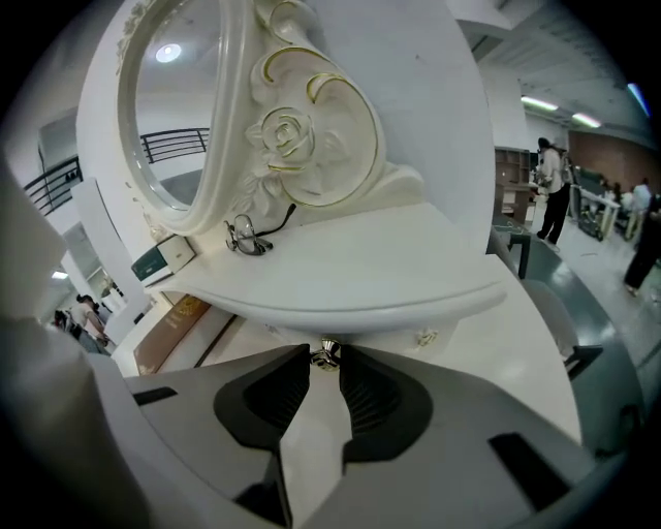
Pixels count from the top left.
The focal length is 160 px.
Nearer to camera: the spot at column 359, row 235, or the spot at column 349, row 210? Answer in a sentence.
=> Of the spot at column 359, row 235 and the spot at column 349, row 210, nearest the camera position is the spot at column 359, row 235.
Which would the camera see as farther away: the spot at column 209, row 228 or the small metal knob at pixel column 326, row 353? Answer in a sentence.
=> Out of the spot at column 209, row 228 and the small metal knob at pixel column 326, row 353, the one further from the camera is the spot at column 209, row 228.
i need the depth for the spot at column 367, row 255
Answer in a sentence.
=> The distance from the camera to the spot at column 367, row 255 is 90mm.
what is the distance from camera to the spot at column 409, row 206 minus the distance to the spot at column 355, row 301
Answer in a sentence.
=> In this image, the spot at column 409, row 206 is behind the spot at column 355, row 301 by roughly 78mm.
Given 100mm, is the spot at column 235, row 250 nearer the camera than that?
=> no
